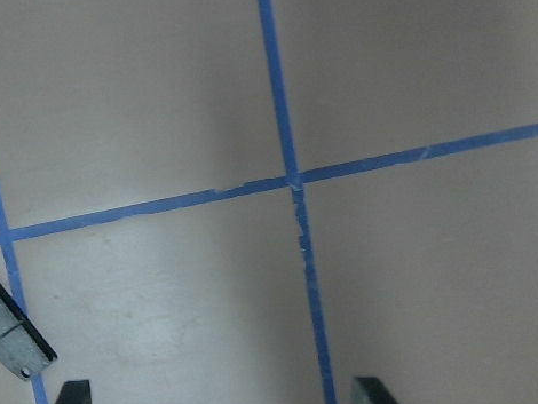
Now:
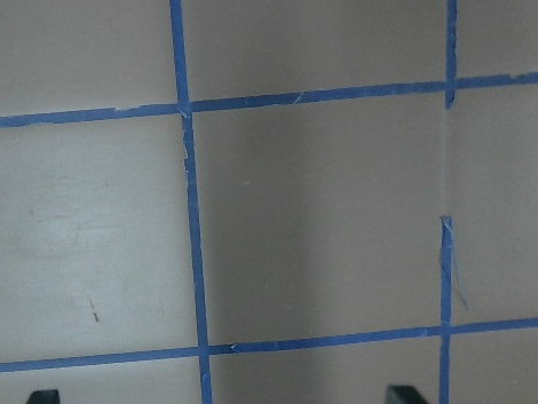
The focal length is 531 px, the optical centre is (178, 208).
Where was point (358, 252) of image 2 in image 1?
[511, 322]
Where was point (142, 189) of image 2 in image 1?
[252, 276]
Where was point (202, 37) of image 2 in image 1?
[305, 100]
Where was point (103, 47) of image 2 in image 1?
[195, 124]
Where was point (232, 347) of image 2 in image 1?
out of view
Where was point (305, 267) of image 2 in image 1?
[449, 345]
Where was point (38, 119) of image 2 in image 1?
[129, 211]
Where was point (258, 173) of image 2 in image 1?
[384, 244]
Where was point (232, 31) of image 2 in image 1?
[339, 89]
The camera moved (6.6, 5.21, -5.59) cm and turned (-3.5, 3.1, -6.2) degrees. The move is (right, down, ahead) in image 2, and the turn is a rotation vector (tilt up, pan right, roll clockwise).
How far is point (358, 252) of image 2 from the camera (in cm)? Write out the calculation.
Same point in image 1: (511, 322)
Lens distortion: small
Corrected for the turn = (511, 322) rotated by (3.5, -3.1, 6.2) degrees = (457, 318)
Shift in x = 457 - 358 = 99 px
Pixels from centre = 457 - 178 = 279 px
Depth = (focal length * move right - pixels from centre * move ahead) / shift = (531 * 6.6 - 279 * (-5.59)) / 99 = (3504.6 - (-1559.61)) / 99 = 5064.21 / 99 = 51.2 cm
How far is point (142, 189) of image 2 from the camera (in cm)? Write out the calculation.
Same point in image 1: (252, 276)
Lens distortion: small
Corrected for the turn = (252, 276) rotated by (3.5, -3.1, 6.2) degrees = (217, 249)
Shift in x = 217 - 142 = 75 px
Pixels from centre = 217 - 178 = 39 px
Depth = (focal length * move right - pixels from centre * move ahead) / shift = (531 * 6.6 - 39 * (-5.59)) / 75 = (3504.6 - (-218.01)) / 75 = 3722.61 / 75 = 49.6 cm
